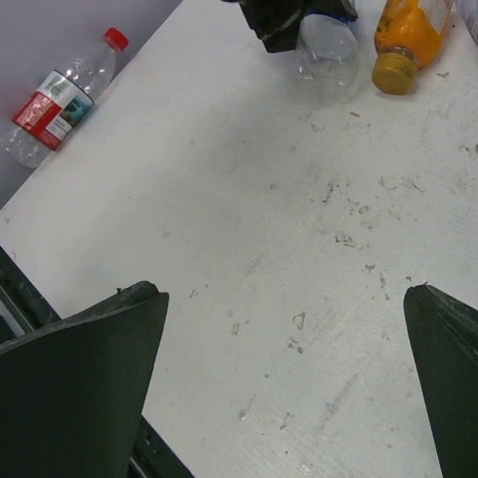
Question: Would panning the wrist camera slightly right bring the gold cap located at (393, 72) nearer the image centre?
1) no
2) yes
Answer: 2) yes

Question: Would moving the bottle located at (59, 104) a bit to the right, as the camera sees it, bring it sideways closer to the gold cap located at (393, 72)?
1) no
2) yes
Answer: 2) yes

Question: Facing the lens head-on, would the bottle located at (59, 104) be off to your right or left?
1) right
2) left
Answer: 1) right

